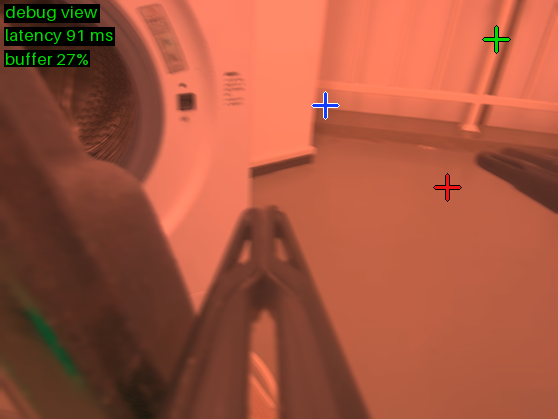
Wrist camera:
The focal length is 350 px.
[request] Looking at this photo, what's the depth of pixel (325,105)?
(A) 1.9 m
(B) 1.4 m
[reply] A
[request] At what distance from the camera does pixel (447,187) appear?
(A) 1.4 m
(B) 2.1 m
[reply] A
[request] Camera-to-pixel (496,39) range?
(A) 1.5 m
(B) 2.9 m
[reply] A
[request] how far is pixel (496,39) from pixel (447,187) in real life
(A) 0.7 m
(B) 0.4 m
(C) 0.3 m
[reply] A
